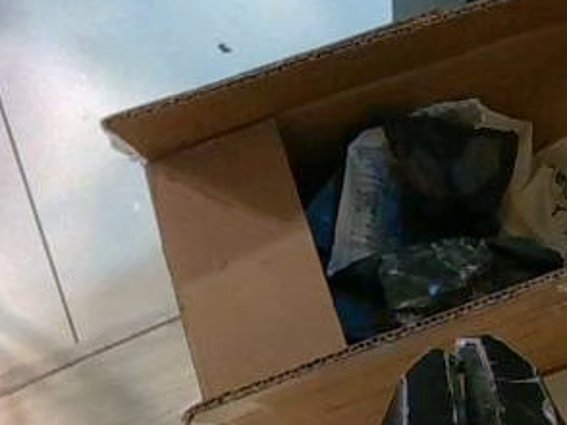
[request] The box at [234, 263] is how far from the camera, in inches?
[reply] 18.4
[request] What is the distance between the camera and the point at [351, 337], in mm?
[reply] 489
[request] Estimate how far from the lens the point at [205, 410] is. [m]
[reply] 0.345
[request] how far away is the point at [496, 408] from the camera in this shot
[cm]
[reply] 7.7
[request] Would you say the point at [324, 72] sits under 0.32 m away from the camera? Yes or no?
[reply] No.
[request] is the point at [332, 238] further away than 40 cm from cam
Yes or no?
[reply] Yes.
